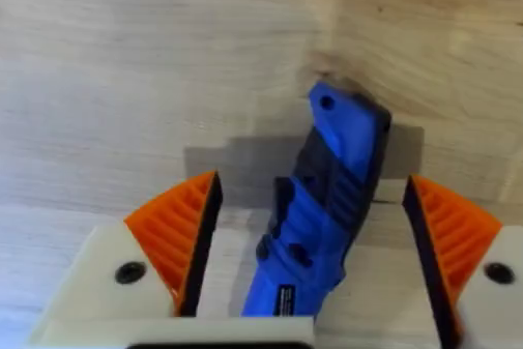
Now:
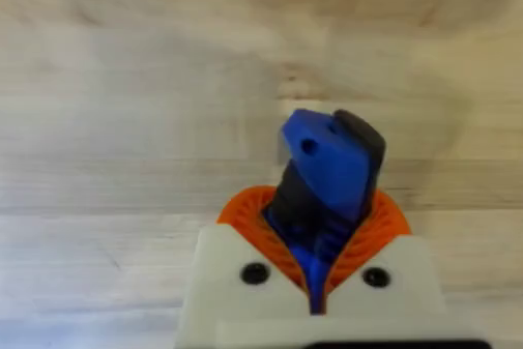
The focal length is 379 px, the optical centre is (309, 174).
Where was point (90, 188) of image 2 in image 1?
[44, 176]
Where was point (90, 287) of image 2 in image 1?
[43, 286]
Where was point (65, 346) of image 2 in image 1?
[14, 342]
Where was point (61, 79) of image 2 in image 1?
[2, 28]
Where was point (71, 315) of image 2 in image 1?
[21, 312]
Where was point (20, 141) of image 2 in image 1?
out of view
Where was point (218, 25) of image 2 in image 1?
out of view
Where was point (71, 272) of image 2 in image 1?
[21, 267]
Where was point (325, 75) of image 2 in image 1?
[372, 73]
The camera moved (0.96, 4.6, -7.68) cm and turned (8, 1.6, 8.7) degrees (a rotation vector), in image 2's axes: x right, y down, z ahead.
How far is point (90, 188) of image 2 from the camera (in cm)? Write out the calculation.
Match in image 1: (44, 176)
Lens distortion: small
Without the rotation = (44, 176) rotated by (-8, -1.6, -8.7) degrees = (30, 272)
Disparity in y = 272 − 188 = 84 px
Pixels from centre = 272 − 174 = 98 px
Depth = (focal length × move down − pixels from centre × move ahead) ÷ disparity = (379 × 4.6 − 98 × (-7.68)) ÷ 84 = (1743.4 − (-752.64)) ÷ 84 = 2496.04 ÷ 84 = 29.7 cm
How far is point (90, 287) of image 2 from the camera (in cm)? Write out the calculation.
Match in image 1: (43, 286)
Lens distortion: small
Without the rotation = (43, 286) rotated by (-8, -1.6, -8.7) degrees = (36, 394)
Disparity in y = 394 − 287 = 107 px
Pixels from centre = 394 − 174 = 220 px
Depth = (focal length × move down − pixels from centre × move ahead) ÷ disparity = (379 × 4.6 − 220 × (-7.68)) ÷ 107 = (1743.4 − (-1689.6)) ÷ 107 = 3433 ÷ 107 = 32.1 cm
